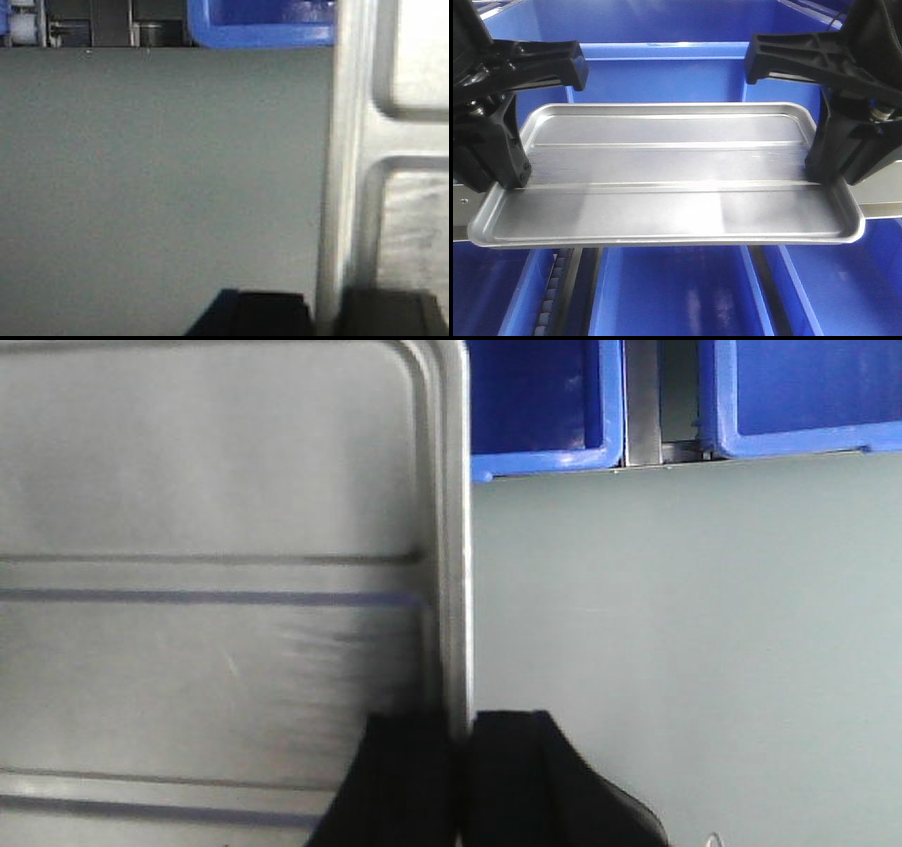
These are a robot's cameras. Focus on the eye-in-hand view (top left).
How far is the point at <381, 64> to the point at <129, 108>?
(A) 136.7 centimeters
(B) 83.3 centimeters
B

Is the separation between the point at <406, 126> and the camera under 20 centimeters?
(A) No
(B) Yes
B

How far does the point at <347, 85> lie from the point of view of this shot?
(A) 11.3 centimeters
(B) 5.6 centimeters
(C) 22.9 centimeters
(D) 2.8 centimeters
A

